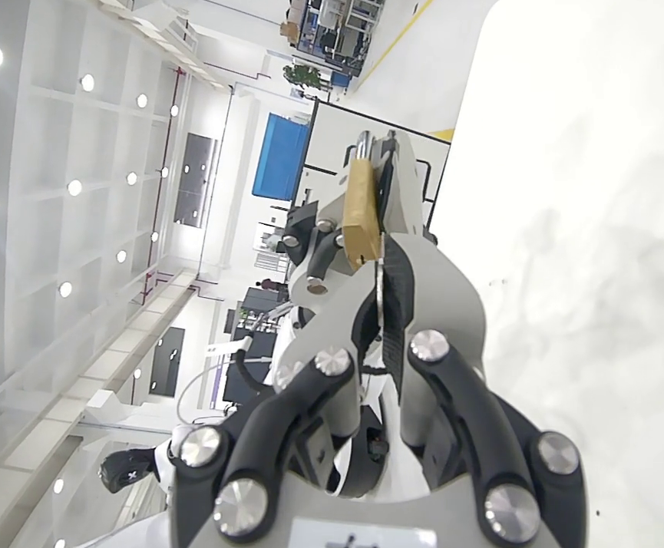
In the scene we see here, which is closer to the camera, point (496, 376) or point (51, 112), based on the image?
point (496, 376)

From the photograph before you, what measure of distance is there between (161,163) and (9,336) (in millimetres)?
3339

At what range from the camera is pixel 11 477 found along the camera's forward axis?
3.78m

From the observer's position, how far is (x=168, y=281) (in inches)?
256.72

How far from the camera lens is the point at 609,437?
0.22 meters

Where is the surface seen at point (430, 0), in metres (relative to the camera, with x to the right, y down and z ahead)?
(0.887, -2.451, 3.075)

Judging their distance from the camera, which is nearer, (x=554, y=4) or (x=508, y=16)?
(x=554, y=4)

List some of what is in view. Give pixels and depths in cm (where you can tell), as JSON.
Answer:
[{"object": "silver shackle", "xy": [364, 146]}, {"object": "thin silver key", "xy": [380, 283]}, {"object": "padlock", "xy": [360, 210], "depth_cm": 14.3}]

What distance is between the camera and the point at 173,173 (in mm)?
6221

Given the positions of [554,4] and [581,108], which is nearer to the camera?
[581,108]

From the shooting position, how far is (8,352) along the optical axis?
4.07 metres

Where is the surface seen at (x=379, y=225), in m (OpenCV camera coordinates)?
(0.022, -0.021, 0.158)

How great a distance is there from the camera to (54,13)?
375.6 cm

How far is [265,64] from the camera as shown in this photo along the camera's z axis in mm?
5911

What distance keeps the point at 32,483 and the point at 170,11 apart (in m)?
5.62

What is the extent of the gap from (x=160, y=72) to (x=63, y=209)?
276.0 cm

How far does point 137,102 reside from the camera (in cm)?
537.0

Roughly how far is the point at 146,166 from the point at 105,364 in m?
3.00
